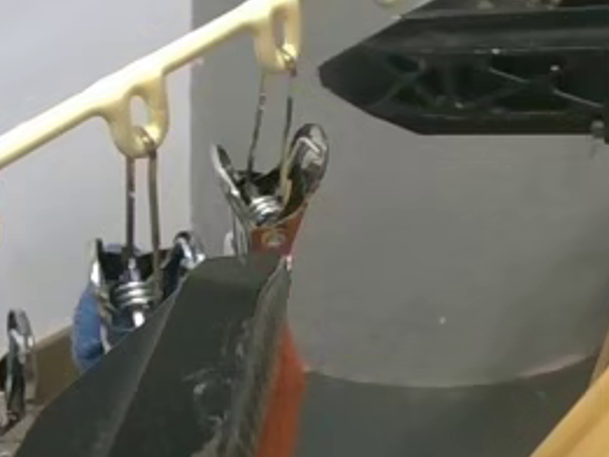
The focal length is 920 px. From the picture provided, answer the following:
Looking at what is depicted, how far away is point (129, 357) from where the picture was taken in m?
0.075

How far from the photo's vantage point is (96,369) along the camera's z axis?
0.245 feet

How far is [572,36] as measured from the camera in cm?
19.6

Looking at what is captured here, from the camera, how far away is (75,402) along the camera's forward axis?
7.2 centimetres

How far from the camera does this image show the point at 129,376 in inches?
2.89

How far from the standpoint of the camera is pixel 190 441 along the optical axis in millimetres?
66

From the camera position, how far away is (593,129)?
0.206 metres

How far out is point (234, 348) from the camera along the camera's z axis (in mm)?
75
